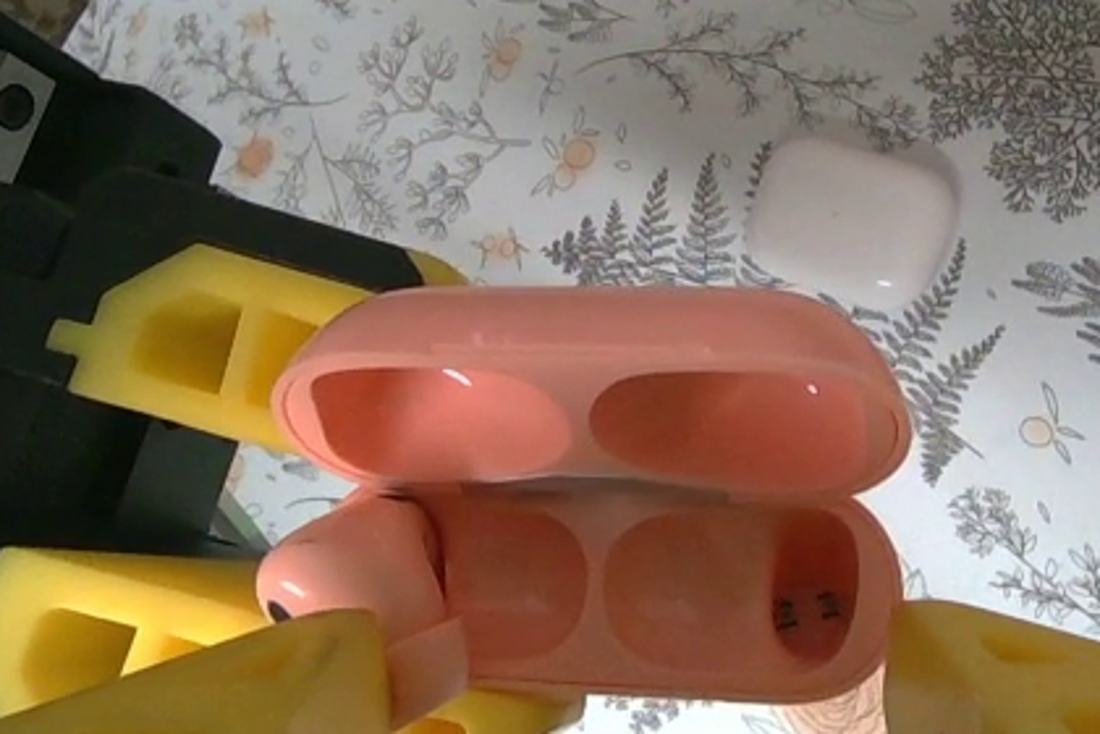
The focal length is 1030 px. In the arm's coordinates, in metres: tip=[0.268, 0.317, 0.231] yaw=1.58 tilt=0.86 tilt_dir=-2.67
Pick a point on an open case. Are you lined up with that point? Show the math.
Open case: pixel (616, 525)
Where the gripper would land, going straight down: (677, 645)
Error right in the picture ~ -0.005 m
Error up in the picture ~ 0.011 m
Picture right, in the arm's axes = (cos(yaw), sin(yaw)) = (cos(1.58), sin(1.58)) = (-0.009, 1.000)
Picture up, in the arm's axes = (-sin(yaw), cos(yaw)) = (-1.000, -0.009)
Move = error right * picture right + error up * picture up = -0.005 * (-0.009, 1.000) + 0.011 * (-1.000, -0.009) = (-0.011, -0.005) m
New position = tip + move = (0.268, 0.317) + (-0.011, -0.005) = (0.257, 0.312) m
Distance to move = sqrt((-0.011)**2 + (-0.005)**2) = 0.012 m
Lined up (within 0.02 m)? 0.012 < 0.02, so yes
